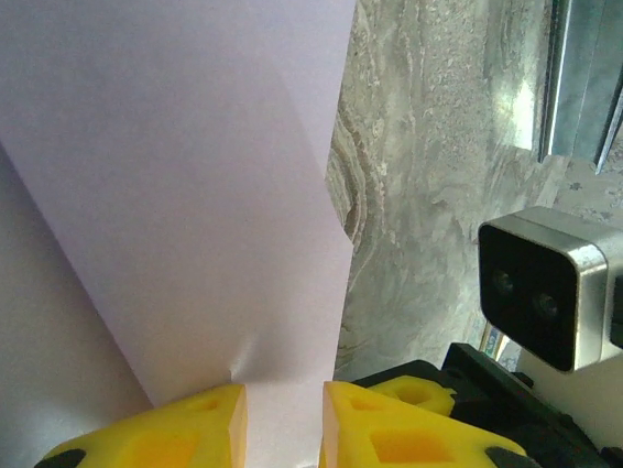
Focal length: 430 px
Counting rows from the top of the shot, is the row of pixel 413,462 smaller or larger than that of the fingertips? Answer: The row number is larger for pixel 413,462.
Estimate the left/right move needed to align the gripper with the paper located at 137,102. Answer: Compared with the fingertips, the paper located at 137,102 sits off to the side by 21 millimeters left.
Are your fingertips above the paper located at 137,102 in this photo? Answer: No.
